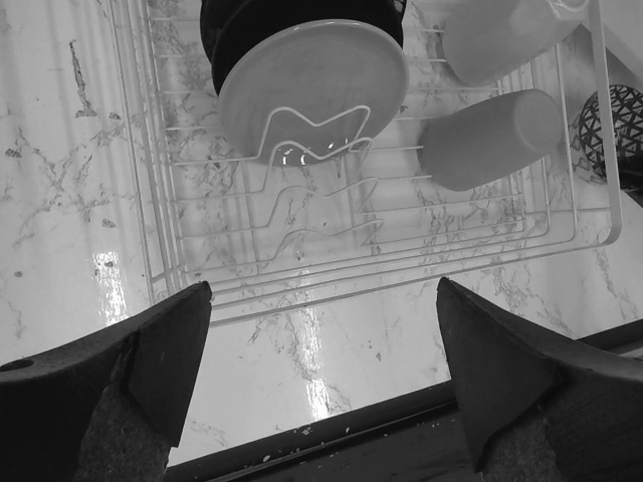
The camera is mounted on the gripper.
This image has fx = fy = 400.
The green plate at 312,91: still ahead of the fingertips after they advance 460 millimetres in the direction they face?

no

